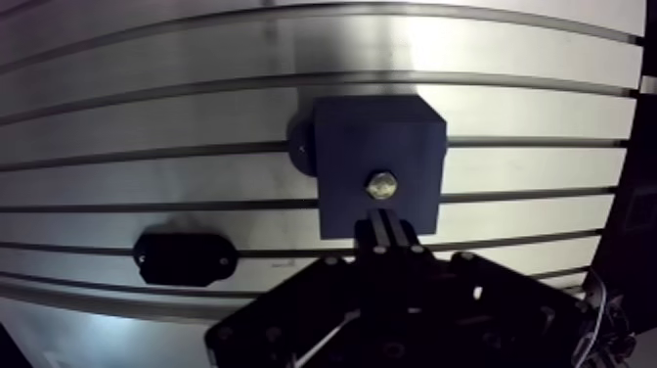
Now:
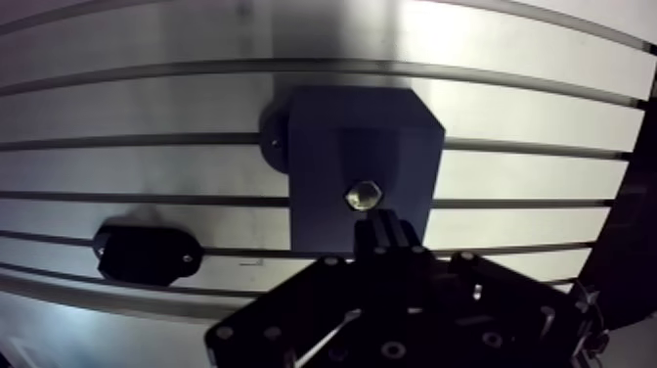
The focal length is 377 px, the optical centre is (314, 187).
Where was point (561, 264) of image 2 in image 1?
[573, 253]
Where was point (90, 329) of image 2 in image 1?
[126, 338]
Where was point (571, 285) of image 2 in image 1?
[585, 274]
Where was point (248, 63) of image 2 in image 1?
[275, 79]
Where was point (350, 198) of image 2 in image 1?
[370, 189]
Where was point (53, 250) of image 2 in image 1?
[92, 261]
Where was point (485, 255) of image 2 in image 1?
[498, 246]
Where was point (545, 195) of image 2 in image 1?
[549, 185]
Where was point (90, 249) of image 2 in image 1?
[130, 258]
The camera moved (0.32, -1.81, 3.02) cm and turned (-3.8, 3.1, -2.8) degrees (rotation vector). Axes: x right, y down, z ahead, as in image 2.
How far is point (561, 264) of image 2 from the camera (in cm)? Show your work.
Match in image 1: (573, 253)
Lens distortion: too large to triangulate
Depth by eye ≈ 31.4 cm
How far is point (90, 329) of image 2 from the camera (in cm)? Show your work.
Match in image 1: (126, 338)
Lens distortion: too large to triangulate
Depth by eye ≈ 34.7 cm
